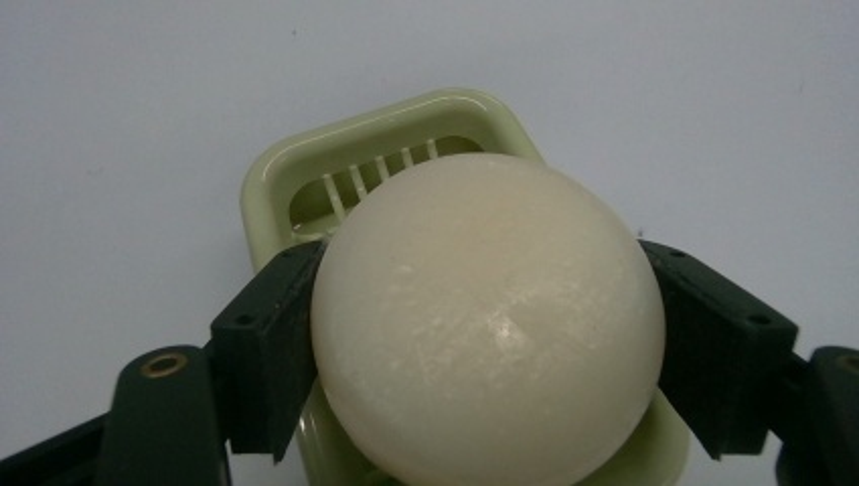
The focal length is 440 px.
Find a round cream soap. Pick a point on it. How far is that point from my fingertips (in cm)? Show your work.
Where the fingertips would meet: at (467, 272), depth ≈ 11.4 cm
Round cream soap: at (487, 318), depth ≈ 6.8 cm
Forward = object depth - fingertip depth = 6.8 - 11.4 = -4.6 cm
Right of the fingertips ≈ -0.1 cm
Down from the fingertips ≈ 0.4 cm
Distance = √(forward² + right² + down²) = √((-4.6)² + (-0.1)² + 0.4²) = 4.6 cm
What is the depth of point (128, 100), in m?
0.180
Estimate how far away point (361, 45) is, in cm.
19.0
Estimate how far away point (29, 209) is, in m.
0.160
